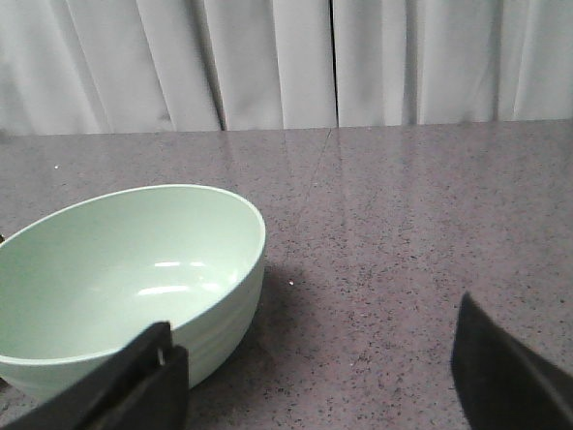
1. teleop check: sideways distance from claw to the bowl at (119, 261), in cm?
Left 16.5 centimeters
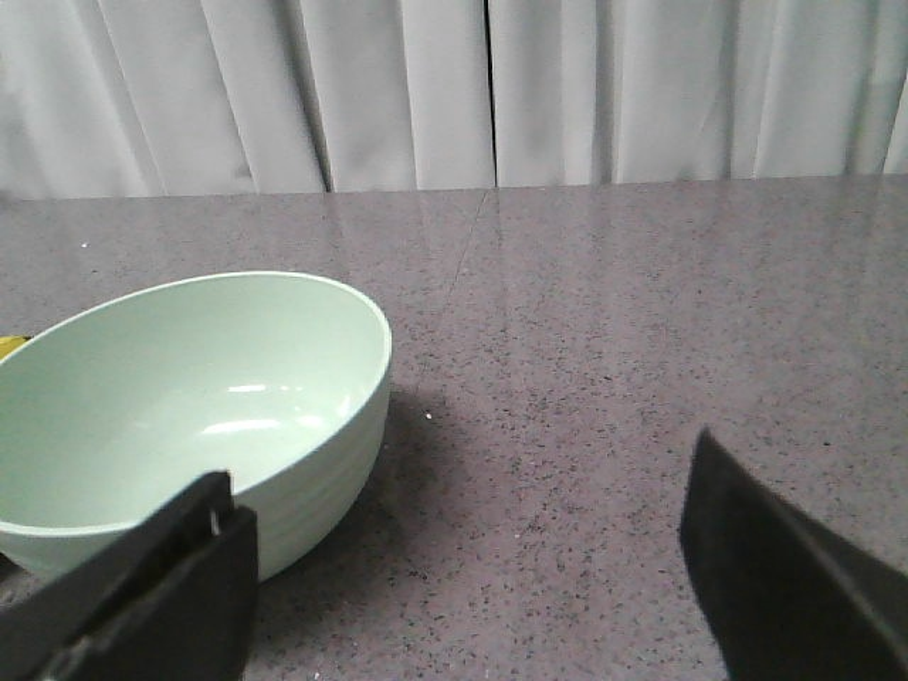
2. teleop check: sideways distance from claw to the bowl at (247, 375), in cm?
Left 12.6 centimeters
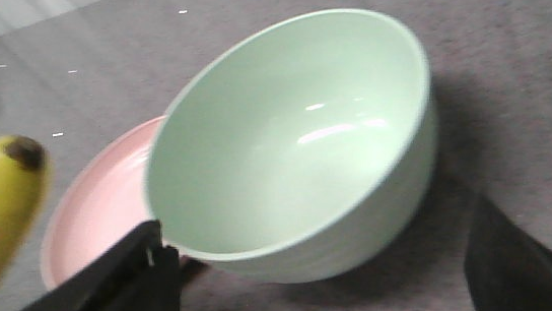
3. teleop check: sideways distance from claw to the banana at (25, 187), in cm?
Left 12.6 centimeters
